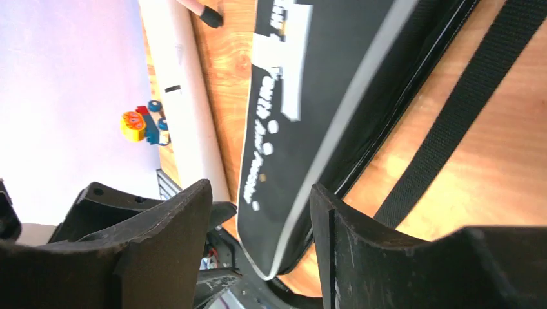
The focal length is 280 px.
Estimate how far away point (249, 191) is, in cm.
32.4
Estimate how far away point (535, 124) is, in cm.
14.1
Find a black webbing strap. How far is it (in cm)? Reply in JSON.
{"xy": [519, 19], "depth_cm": 13.7}
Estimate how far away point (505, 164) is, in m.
0.153
